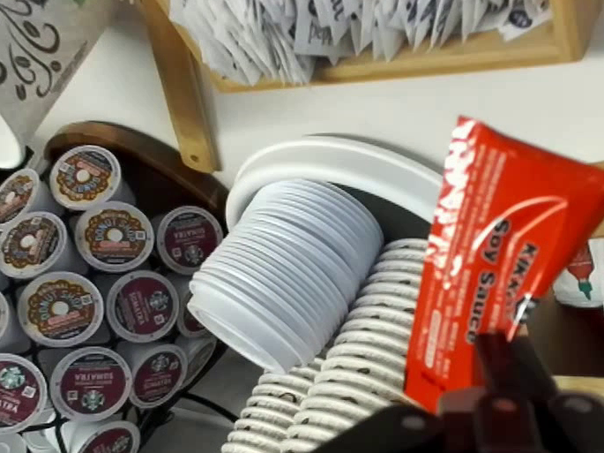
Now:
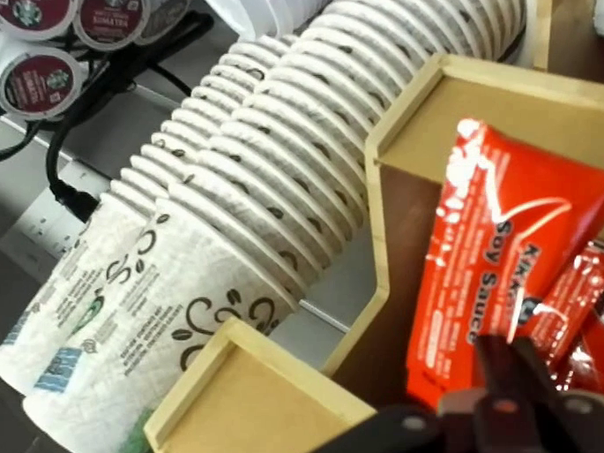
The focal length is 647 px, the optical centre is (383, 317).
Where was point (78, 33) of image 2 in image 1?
[132, 401]
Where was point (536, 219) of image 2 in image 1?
moved
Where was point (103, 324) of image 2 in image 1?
out of view
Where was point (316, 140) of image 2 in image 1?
out of view
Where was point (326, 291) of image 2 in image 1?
out of view
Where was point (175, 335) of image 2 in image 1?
out of view
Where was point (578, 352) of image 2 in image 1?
out of view
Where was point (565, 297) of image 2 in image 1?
out of view
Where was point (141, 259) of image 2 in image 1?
out of view
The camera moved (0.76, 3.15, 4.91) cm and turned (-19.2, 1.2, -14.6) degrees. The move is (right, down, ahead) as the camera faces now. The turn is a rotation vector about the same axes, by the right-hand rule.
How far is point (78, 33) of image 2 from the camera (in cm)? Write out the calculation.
In image 1: (132, 401)
Lens distortion: small
With the camera's turn undone = (132, 401) rotated by (19.2, -1.2, 14.6) degrees = (123, 113)
Shift in y = 113 - 33 = 80 px
Pixels from centre = 113 - 317 = -204 px
Depth = (focal length * move down - pixels from centre * move ahead) / shift = (647 * 3.15 - (-204) * 4.91) / 80 = (2038.05 - (-1001.64)) / 80 = 3039.69 / 80 = 38.0 cm
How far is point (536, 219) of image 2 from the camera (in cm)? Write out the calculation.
In image 1: it moved, so can't triangulate
Estimated depth ≈ 15.3 cm
